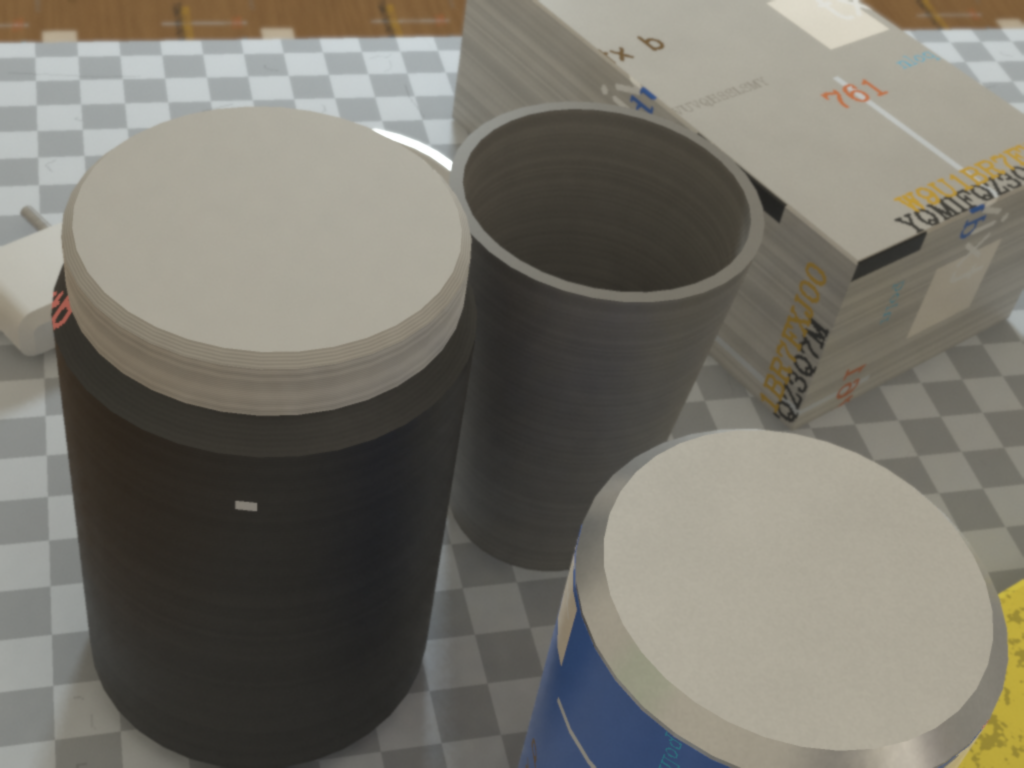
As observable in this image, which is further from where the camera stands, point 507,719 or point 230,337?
point 507,719

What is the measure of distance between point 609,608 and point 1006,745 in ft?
0.442

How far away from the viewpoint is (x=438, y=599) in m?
0.368

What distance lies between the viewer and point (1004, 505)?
0.417 meters

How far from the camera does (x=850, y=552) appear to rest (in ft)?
0.821

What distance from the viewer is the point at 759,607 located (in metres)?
0.239

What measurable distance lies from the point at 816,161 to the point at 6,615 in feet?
0.799

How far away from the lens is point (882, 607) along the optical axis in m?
0.243

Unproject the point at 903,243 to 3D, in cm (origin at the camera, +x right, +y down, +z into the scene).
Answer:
(10.4, -3.7, 39.0)

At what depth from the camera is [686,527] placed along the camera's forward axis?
0.249 m

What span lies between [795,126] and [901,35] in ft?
0.234

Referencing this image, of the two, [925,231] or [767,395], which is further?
[767,395]

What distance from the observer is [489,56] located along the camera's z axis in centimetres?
48.1

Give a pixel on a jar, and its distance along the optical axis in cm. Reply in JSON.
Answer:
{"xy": [261, 424], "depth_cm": 24.9}

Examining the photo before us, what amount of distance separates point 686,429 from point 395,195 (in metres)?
0.172

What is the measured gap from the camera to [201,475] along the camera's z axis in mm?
254

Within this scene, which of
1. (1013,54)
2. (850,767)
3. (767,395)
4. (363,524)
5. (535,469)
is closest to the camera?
(850,767)

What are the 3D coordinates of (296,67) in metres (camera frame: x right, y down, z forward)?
(-0.077, -0.113, 0.523)
